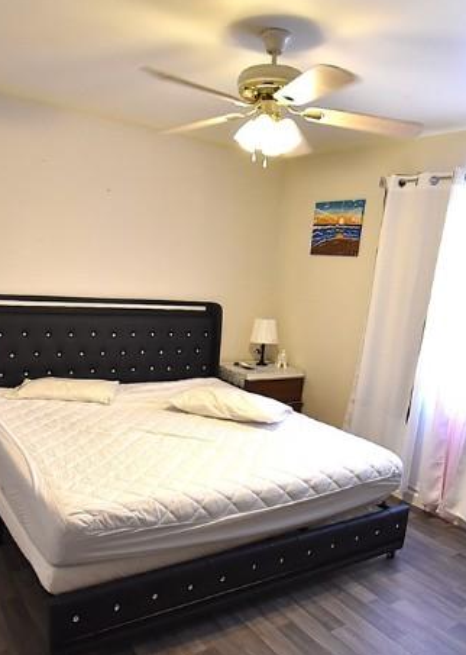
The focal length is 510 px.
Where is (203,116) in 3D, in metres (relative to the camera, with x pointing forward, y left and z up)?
(3.51, 0.20, 1.38)

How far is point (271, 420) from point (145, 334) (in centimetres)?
132

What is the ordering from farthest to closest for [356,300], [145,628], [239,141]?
[356,300] → [239,141] → [145,628]

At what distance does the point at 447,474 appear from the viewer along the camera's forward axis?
10.9 ft

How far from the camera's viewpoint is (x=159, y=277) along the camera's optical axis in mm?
4115

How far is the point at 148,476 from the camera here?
2.20m

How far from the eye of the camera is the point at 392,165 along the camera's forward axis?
3785 mm

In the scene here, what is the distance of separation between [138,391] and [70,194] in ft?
4.81

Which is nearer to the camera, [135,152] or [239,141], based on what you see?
[239,141]

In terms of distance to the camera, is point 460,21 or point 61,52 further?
point 61,52

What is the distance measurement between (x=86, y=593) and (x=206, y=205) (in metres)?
3.17

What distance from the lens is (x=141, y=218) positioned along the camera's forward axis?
3.97 meters

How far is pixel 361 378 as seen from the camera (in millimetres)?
3876

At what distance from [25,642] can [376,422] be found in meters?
2.70

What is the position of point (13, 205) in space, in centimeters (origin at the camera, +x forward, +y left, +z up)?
(346, 147, 81)

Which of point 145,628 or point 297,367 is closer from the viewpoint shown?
point 145,628

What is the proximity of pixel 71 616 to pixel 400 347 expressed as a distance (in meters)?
2.71

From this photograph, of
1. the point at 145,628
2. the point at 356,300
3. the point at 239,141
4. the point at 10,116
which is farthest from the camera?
the point at 356,300

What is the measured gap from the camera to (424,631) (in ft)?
7.40

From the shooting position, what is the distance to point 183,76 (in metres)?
2.78

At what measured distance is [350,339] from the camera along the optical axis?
4083 mm

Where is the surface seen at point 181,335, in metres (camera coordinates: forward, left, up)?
(4.10, 0.41, -0.08)

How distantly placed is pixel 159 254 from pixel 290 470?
88.7 inches
